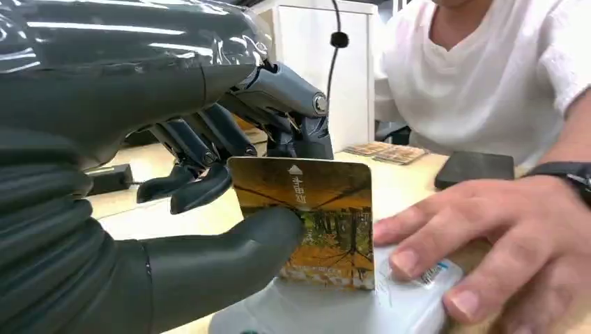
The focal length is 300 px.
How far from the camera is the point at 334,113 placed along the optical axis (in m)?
0.53

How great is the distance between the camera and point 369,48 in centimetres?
54.1

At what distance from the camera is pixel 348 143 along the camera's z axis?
547mm
